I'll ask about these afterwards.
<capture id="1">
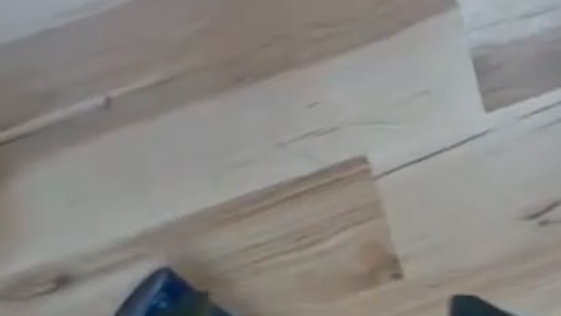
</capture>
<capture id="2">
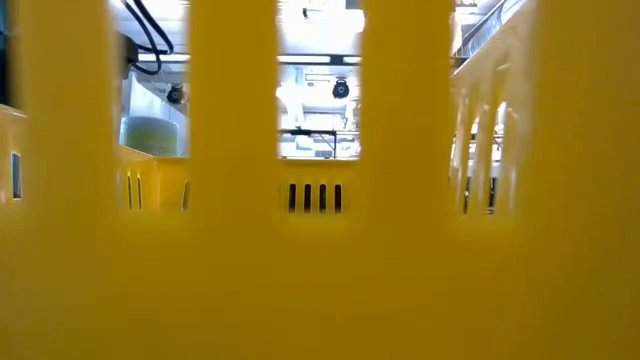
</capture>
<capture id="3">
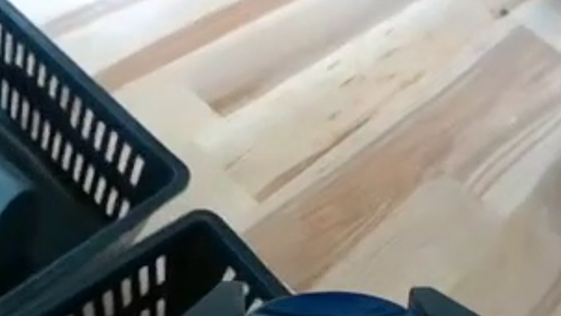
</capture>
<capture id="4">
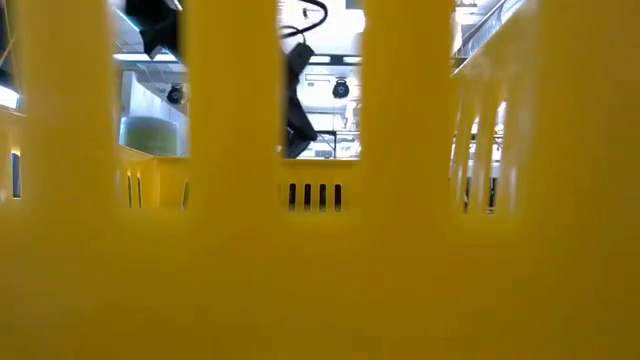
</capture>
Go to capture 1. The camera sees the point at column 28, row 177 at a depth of 197 mm.
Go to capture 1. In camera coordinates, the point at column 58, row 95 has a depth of 195 mm.
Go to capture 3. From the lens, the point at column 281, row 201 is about 285 mm away.
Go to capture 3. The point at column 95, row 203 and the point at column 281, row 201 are 86 mm apart.
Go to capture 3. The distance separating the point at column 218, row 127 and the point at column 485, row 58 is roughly 204 mm.
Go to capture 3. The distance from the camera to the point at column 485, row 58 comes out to 409 mm.
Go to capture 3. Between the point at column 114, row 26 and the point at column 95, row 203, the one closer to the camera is the point at column 95, row 203.
